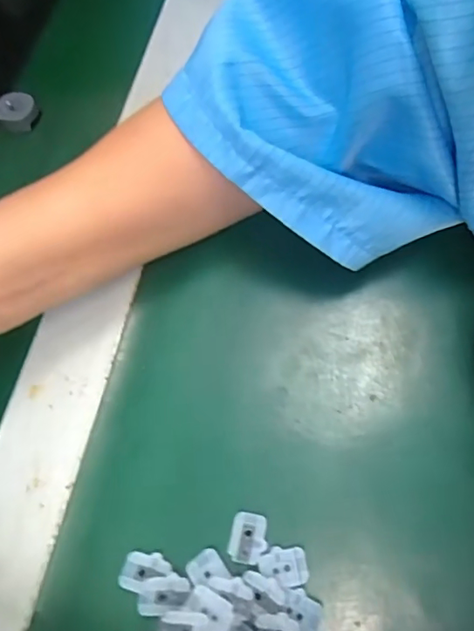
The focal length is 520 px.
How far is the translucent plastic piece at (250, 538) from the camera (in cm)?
24.4
